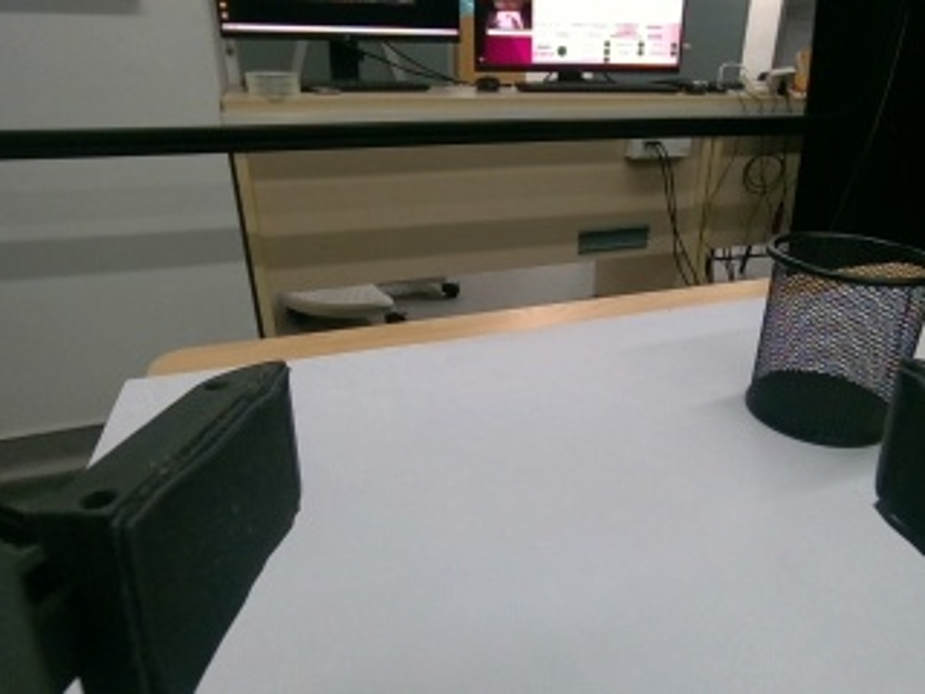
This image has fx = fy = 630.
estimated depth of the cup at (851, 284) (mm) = 305
